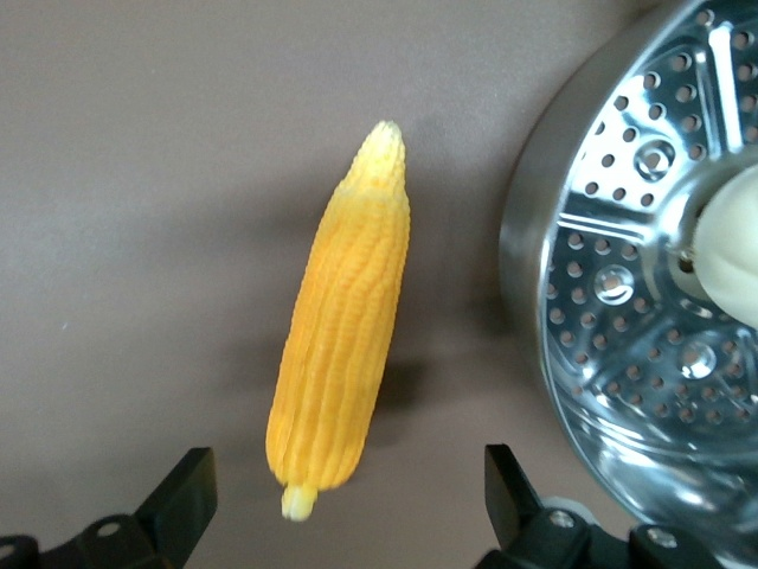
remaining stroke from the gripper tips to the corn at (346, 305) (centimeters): 4
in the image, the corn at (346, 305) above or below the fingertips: above
